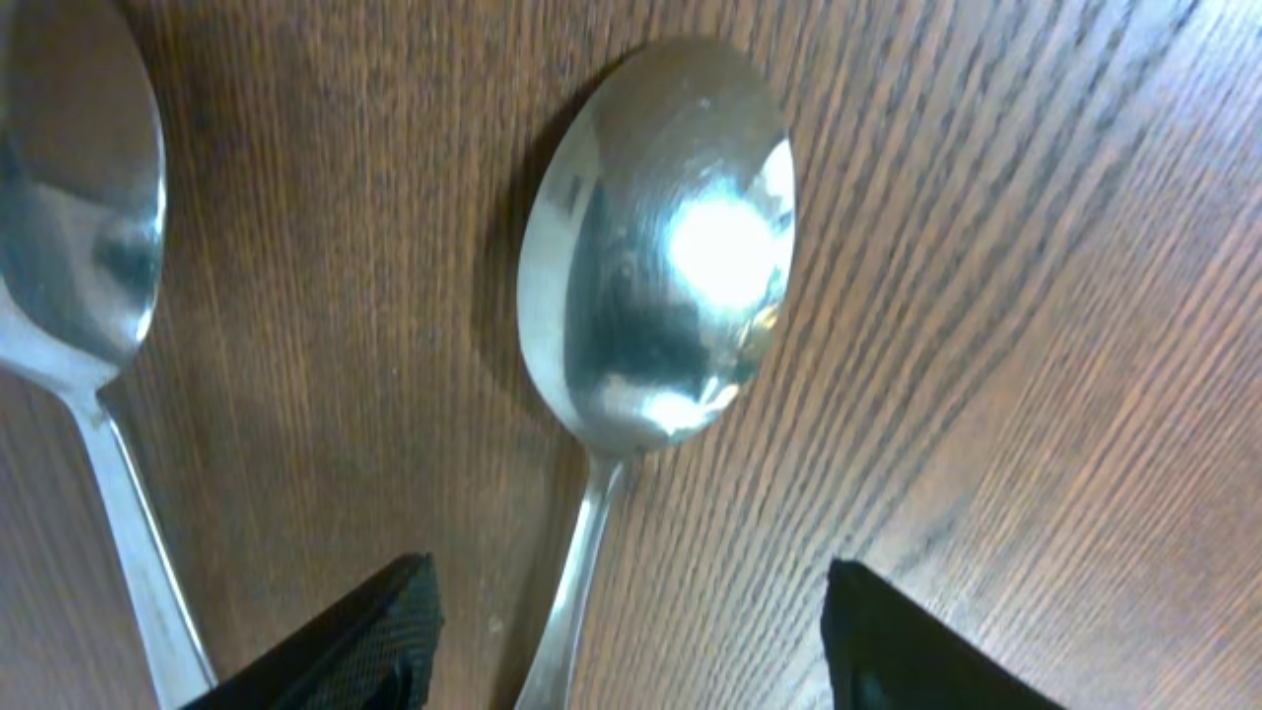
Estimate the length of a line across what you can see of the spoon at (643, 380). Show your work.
Actual size ≈ 3.7 cm
Opposite edges: (521, 353), (735, 401)
Apparent size = √((735 - 521)² + (401 - 353)²) = 219 px
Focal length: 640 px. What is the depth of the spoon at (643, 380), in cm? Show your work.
Depth = focal length × actual size / apparent size = 640 × 3.7 / 219 = 10.8 cm
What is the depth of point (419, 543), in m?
0.142
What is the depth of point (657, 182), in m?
0.095
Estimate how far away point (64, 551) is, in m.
0.148
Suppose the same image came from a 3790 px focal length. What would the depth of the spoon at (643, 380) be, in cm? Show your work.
Depth = focal length × actual size / apparent size = 3790 × 3.7 / 219 = 64.0 cm
